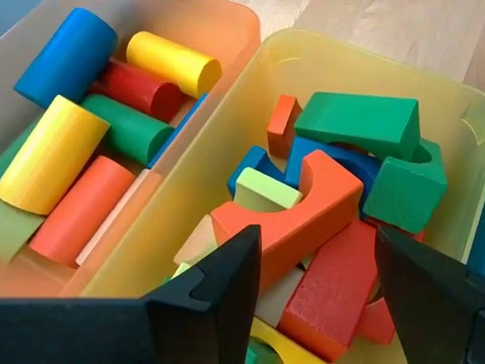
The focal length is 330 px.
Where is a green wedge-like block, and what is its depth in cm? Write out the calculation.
Pixel: (359, 121)
Edges: (297, 120), (419, 130)
Apparent span = sqrt((419 - 297)^2 + (130 - 120)^2) = 122 px
Actual span ≈ 6.4 cm
Depth = focal length * actual span / apparent span = 330 * 6.4 / 122 = 17.3 cm
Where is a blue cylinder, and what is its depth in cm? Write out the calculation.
Pixel: (65, 56)
Edges: (38, 104), (103, 20)
Apparent span = sqrt((103 - 38)^2 + (104 - 20)^2) = 106 px
Actual span ≈ 6.3 cm
Depth = focal length * actual span / apparent span = 330 * 6.3 / 106 = 19.6 cm
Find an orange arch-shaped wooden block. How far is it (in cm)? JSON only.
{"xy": [293, 217], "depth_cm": 13.1}
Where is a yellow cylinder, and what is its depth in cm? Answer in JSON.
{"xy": [51, 152], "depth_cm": 16.9}
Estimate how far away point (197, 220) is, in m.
0.177
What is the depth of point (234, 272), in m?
0.073
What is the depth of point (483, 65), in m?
0.250
